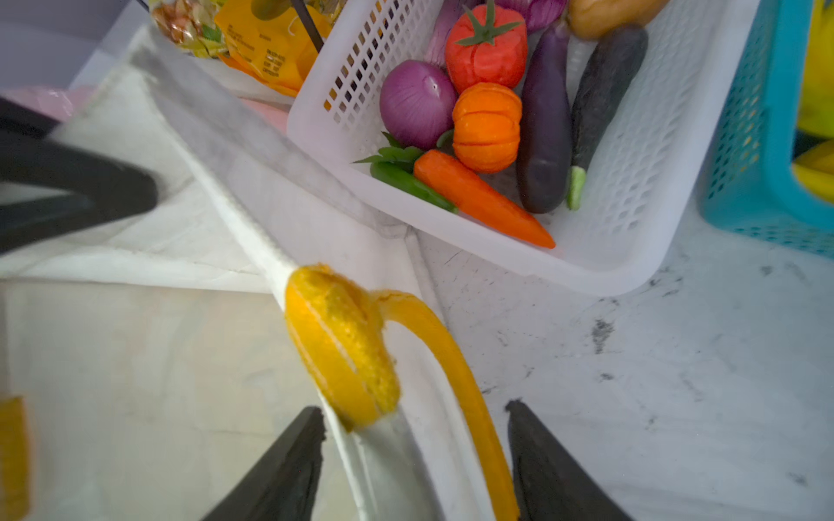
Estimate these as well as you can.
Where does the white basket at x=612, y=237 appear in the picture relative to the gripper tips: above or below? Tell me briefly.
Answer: The white basket at x=612, y=237 appears above the gripper tips in the picture.
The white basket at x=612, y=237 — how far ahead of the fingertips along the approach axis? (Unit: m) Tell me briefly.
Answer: The white basket at x=612, y=237: 0.116 m.
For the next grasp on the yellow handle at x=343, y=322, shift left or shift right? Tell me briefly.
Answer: Left, no doubt.
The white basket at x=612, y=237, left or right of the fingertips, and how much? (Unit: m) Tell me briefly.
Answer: About 0.138 m to the right.
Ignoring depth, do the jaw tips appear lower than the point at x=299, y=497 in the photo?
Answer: No.
